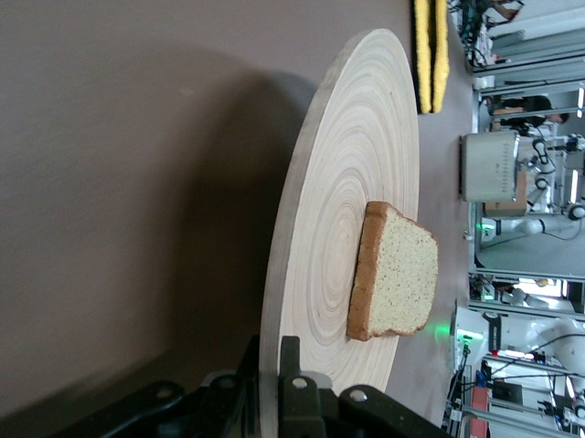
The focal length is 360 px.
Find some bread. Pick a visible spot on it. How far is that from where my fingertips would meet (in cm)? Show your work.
Where the fingertips would meet: at (273, 356), depth ≈ 16.4 cm
Bread: at (397, 269), depth ≈ 30.3 cm
Ahead = object depth − fingertip depth = 30.3 − 16.4 = 13.9 cm
Right of the fingertips ≈ 9.8 cm
Down from the fingertips ≈ -2.2 cm
Straight-line distance = √(ahead² + right² + down²) = √(13.9² + 9.8² + (-2.2)²) = 17.1 cm
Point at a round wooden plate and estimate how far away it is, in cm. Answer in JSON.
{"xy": [356, 150], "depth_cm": 24.1}
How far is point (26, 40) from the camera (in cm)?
10.7
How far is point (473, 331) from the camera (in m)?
1.167
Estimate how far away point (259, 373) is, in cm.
13.2
